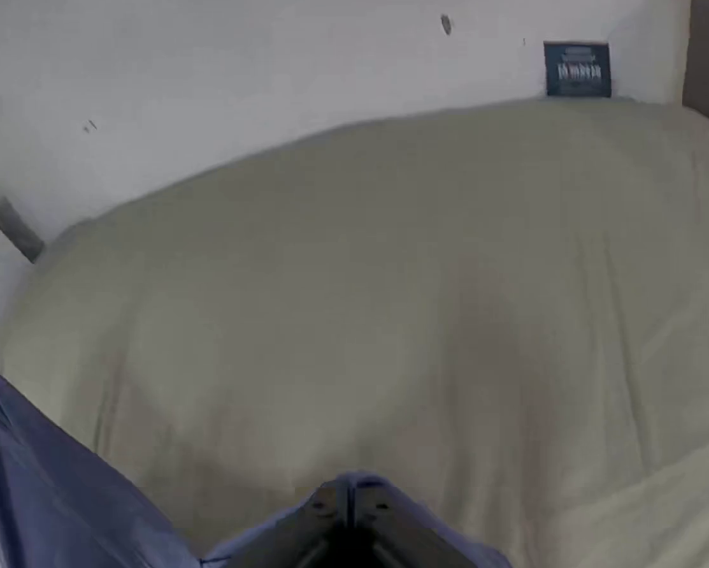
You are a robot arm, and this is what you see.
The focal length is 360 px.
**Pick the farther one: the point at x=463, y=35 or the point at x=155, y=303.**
the point at x=463, y=35

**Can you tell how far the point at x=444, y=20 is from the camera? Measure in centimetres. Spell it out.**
sixty-four centimetres

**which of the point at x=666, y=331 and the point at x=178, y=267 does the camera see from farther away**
the point at x=178, y=267

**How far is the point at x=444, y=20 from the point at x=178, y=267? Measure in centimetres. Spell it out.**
seventy-four centimetres

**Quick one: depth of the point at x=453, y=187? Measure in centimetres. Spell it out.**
fifty-two centimetres

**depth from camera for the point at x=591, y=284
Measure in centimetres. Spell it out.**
thirty-four centimetres

